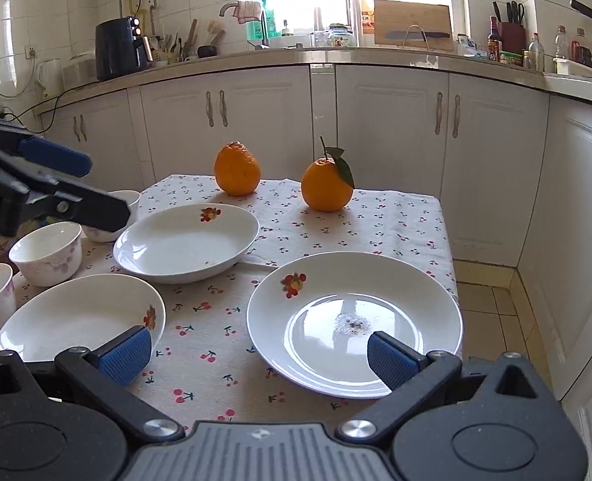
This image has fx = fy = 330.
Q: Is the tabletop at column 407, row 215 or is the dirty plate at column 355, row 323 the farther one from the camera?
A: the tabletop
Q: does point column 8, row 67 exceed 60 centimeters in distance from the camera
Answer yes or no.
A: yes
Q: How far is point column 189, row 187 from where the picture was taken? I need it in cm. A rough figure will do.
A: ~64 centimeters
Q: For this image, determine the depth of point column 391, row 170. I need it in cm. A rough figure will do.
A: ~113 centimeters
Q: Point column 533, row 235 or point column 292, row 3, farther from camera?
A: point column 292, row 3
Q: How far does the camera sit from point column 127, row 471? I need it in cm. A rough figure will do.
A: ~4 centimeters
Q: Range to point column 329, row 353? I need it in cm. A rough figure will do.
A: ~26 centimeters
